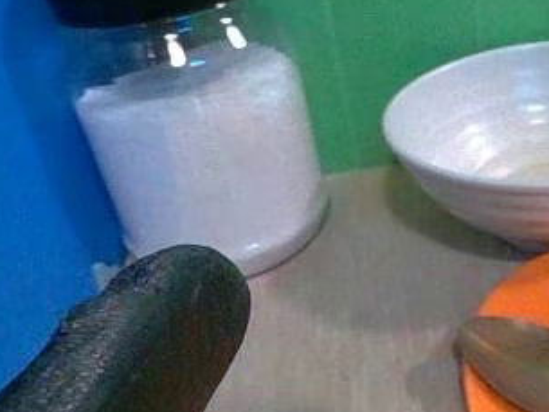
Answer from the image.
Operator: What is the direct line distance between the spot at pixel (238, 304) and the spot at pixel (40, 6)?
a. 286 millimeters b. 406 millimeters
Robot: a
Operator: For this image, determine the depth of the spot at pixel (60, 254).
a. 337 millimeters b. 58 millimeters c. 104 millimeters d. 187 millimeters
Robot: a
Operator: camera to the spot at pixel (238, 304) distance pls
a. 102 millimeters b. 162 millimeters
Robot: a
